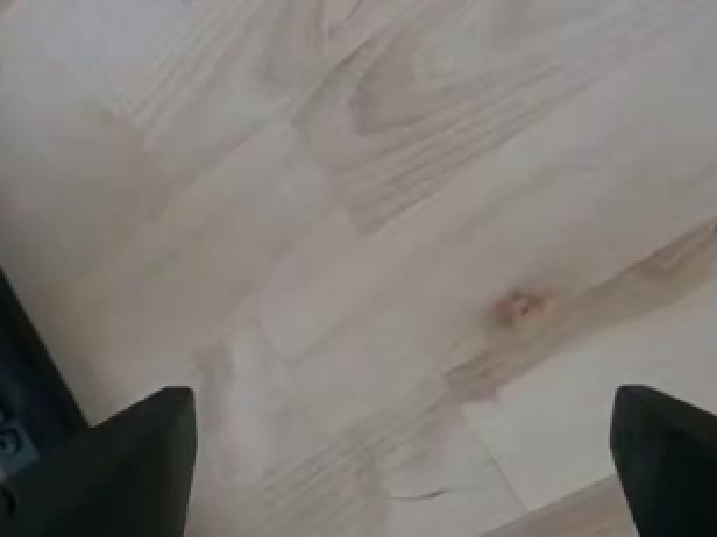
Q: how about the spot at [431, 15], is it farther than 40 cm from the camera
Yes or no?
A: No
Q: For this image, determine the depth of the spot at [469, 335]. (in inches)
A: Estimated at 8.6 in.
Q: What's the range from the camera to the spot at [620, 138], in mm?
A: Estimated at 198 mm.
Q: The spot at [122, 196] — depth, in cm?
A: Estimated at 25.8 cm.
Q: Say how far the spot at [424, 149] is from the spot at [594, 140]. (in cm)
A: About 4.6 cm, straight-line.
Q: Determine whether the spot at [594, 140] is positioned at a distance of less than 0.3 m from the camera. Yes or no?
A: Yes
